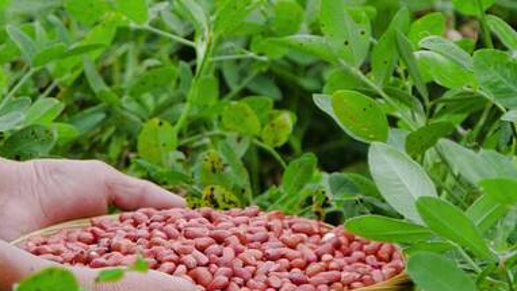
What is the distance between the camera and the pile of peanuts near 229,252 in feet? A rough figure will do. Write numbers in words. Five feet
